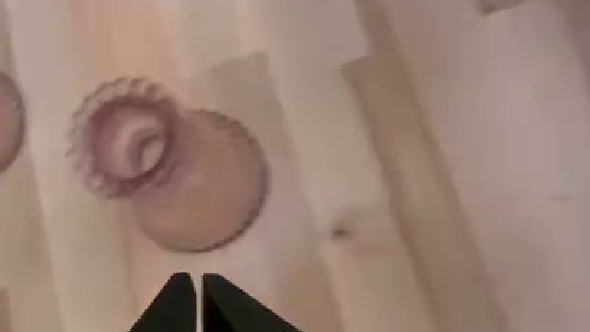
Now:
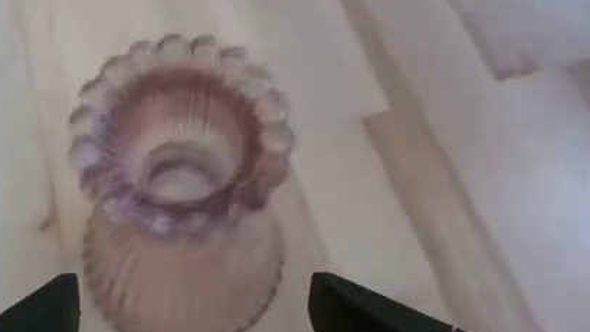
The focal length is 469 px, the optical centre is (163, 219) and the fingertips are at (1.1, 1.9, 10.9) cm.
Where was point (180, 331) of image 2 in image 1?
[197, 234]
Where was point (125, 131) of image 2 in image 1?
[105, 139]
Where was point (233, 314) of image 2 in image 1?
[228, 221]
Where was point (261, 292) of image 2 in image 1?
[247, 203]
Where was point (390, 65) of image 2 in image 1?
[378, 16]
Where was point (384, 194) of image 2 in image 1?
[355, 132]
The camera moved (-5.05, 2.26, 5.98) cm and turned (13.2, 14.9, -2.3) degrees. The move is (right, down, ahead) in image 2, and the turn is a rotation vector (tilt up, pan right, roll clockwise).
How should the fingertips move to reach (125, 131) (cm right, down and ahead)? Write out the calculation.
Same point in image 1: (105, 139)
Lens distortion: small
Corrected for the turn = (105, 139) rotated by (-13.2, -14.9, 2.3) degrees = (-23, 242)
Disparity in x = -23 − 125 = -148 px
Pixels from centre = -23 − 163 = -186 px
Depth = (focal length × move right − pixels from centre × move ahead) / disparity = (469 × (-5.05) − (-186) × 5.98) / (-148) = (-2368.45 − (-1112.28)) / (-148) = -1256.17 / (-148) = 8.5 cm
Right of the camera = (x − centre x) × depth / focal length = (125 − 163) × 8.5 / 469 = -0.7 cm
Down from the camera = (y − centre y) × depth / focal length = (131 − 219) × 8.5 / 469 = -1.6 cm
From the fingertips = (right, down, depth) − fingertips = (-0.7, -1.6, 8.5) − (1.1, 1.9, 10.9) = (-1.8, -3.5, -2.4) cm
Between the fingers? no
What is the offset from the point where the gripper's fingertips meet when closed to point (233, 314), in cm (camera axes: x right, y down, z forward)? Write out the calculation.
Same point in image 1: (228, 221)
Lens distortion: small
Corrected for the turn = (228, 221) rotated by (-13.2, -14.9, 2.3) degrees = (103, 332)
Disparity in x = 103 − 233 = -130 px
Pixels from centre = 103 − 163 = -60 px
Depth = (focal length × move right − pixels from centre × move ahead) / disparity = (469 × (-5.05) − (-60) × 5.98) / (-130) = (-2368.45 − (-358.8)) / (-130) = -2009.65 / (-130) = 15.5 cm
Right of the camera = (x − centre x) × depth / focal length = (233 − 163) × 15.5 / 469 = 2.3 cm
Down from the camera = (y − centre y) × depth / focal length = (314 − 219) × 15.5 / 469 = 3.1 cm
From the fingertips = (right, down, depth) − fingertips = (2.3, 3.1, 15.5) − (1.1, 1.9, 10.9) = (1.2, 1.2, 4.6) cm
Between the fingers? no
